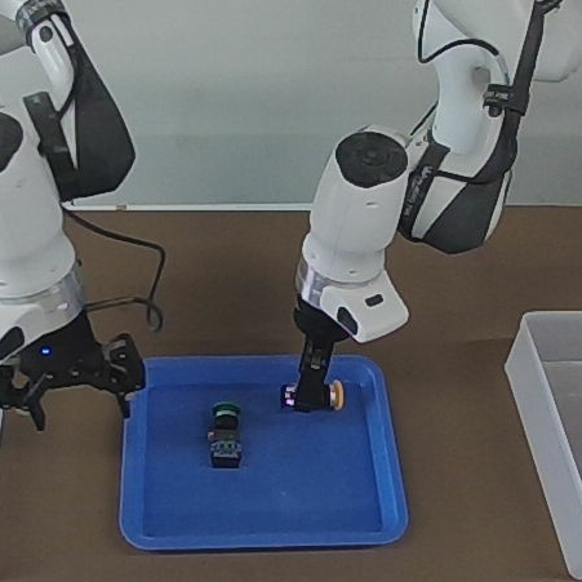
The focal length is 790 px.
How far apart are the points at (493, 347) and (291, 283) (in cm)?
29.9
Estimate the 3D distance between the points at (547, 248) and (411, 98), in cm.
77.7
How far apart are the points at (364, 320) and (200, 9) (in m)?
1.101
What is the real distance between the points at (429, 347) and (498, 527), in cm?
27.1
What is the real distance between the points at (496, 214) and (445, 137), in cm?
53.9
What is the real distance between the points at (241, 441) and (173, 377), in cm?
13.5
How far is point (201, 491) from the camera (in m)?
0.957
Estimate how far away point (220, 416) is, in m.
0.998
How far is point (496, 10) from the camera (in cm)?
77.7
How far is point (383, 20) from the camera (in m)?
1.673
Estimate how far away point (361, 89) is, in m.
1.827
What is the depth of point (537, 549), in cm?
92.3
